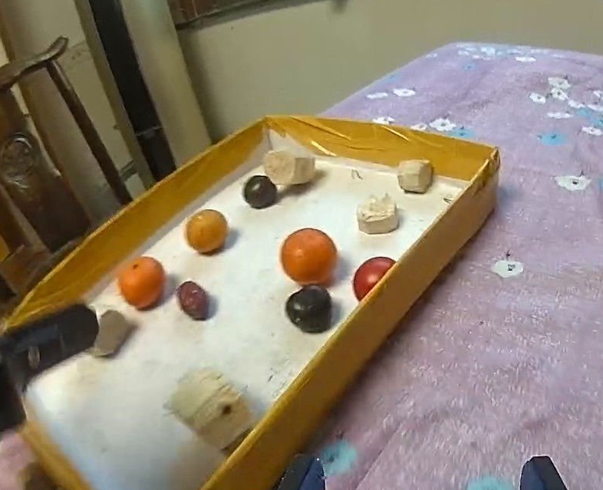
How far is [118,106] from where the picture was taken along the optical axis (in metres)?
1.814

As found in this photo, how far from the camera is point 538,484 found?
3.36 inches

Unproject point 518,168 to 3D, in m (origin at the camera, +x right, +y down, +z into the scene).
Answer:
(0.169, -0.068, 0.350)

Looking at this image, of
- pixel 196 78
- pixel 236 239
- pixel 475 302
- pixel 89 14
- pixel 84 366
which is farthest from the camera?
pixel 196 78

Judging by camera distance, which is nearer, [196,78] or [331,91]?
[331,91]

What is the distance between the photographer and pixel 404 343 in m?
0.233

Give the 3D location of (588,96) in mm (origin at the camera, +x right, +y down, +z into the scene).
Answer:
(312, -189, 454)

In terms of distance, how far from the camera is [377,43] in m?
1.479

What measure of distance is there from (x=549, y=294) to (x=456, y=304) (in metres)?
0.053

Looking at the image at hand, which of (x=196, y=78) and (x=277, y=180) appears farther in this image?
(x=196, y=78)

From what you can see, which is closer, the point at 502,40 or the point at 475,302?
the point at 475,302

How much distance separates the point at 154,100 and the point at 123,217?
5.370 ft

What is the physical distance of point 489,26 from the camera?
121.9 centimetres

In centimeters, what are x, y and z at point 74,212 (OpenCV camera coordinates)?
(-49.4, -9.0, 93.8)

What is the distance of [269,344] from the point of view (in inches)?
10.13

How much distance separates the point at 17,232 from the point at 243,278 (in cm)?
153.5

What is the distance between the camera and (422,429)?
0.619 feet

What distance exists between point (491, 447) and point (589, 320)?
92mm

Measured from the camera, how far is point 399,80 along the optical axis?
59.3 centimetres

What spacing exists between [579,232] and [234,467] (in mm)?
247

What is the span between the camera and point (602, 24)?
99.7 centimetres

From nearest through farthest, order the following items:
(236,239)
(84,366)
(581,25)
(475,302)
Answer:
(475,302), (84,366), (236,239), (581,25)

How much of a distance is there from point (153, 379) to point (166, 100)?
180.9 centimetres
